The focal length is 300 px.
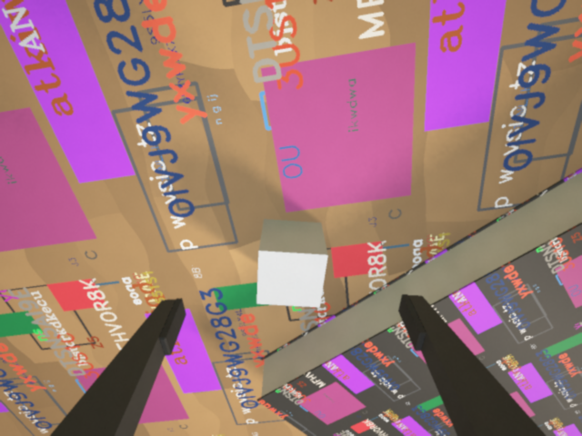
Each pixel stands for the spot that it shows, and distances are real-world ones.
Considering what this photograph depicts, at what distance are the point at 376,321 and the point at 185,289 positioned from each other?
0.364 ft

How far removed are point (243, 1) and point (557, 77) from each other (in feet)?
0.44

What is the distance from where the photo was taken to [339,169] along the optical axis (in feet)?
0.48

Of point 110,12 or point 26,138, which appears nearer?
point 110,12

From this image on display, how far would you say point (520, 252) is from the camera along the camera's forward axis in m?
0.14

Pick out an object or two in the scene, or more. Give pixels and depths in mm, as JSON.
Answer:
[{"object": "book", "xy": [486, 303], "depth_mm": 148}, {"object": "block", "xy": [291, 263], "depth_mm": 135}]

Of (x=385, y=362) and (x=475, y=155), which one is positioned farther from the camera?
(x=385, y=362)

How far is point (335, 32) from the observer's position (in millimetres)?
121

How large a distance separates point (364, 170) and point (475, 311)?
8.9cm

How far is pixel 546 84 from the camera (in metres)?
0.13

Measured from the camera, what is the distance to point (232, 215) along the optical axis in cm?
15.8

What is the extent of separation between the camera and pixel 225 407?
23.3cm

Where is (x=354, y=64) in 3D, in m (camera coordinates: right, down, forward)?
(0.026, -0.064, 0.127)

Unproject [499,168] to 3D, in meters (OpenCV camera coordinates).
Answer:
(0.101, -0.024, 0.148)

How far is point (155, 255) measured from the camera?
169mm

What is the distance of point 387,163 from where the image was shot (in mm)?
146

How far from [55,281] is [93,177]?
0.07 m
